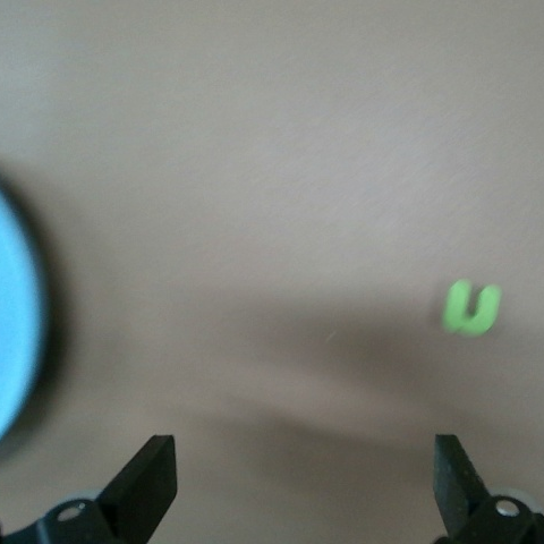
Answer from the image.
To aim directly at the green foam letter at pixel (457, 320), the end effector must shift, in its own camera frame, up.
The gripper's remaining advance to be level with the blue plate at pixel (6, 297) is 7 cm.
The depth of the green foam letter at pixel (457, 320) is 22 cm.
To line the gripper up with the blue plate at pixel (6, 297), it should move 16 cm left and 5 cm up.
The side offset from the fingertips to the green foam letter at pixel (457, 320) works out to 7 cm right.
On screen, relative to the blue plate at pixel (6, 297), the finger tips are lower.
